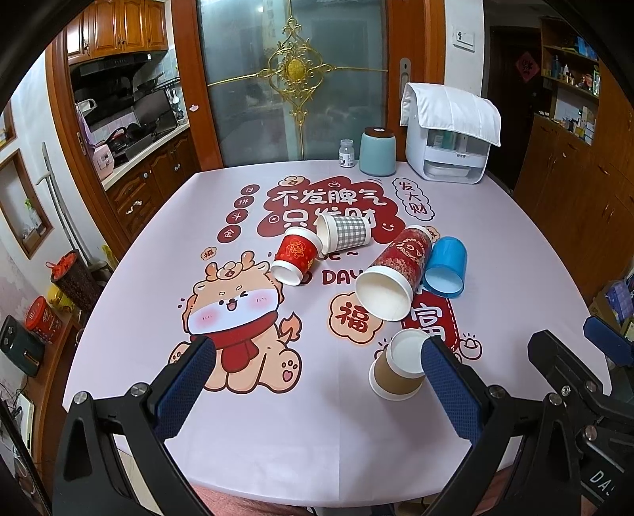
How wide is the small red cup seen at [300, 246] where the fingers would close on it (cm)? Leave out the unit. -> 5.9
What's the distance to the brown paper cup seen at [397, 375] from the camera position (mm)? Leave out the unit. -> 228
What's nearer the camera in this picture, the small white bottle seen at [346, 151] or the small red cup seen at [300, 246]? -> small red cup
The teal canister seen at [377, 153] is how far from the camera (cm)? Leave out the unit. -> 62.5
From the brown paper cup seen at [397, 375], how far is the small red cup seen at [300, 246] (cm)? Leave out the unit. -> 24.2
